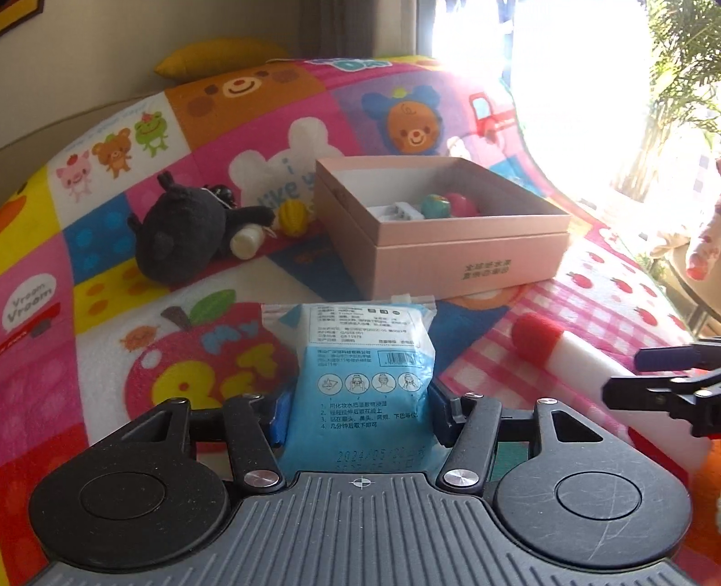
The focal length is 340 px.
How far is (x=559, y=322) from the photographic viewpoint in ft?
0.793

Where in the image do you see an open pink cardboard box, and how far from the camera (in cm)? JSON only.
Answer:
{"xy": [450, 252], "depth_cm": 23.5}

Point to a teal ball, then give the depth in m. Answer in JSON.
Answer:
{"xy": [435, 206], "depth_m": 0.359}

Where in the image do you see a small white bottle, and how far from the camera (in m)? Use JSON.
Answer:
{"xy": [246, 240], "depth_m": 0.291}

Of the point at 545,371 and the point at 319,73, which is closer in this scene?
the point at 545,371

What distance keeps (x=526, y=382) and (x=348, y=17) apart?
2.837 feet

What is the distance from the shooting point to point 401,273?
9.12 inches

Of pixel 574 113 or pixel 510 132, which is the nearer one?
pixel 510 132

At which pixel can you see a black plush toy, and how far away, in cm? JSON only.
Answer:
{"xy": [183, 234], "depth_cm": 23.6}

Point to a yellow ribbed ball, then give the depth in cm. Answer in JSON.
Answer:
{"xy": [292, 216], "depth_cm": 33.0}

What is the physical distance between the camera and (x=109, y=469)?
2.00 inches

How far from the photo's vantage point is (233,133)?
363mm

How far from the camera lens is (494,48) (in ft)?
6.511

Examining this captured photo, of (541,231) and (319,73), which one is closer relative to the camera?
(541,231)

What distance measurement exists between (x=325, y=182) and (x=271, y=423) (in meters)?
0.274

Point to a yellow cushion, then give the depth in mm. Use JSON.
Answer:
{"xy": [219, 55], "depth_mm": 713}

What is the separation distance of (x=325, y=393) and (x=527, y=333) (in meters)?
0.145

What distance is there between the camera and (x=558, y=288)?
28.5 centimetres

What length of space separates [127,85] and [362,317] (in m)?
1.248

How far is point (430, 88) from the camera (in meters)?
0.437

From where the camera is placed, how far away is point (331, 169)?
1.194 feet

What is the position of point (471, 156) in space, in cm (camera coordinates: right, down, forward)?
(17.7, -21.8, 48.9)

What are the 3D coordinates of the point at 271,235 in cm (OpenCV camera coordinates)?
(-9.1, -5.8, 33.4)
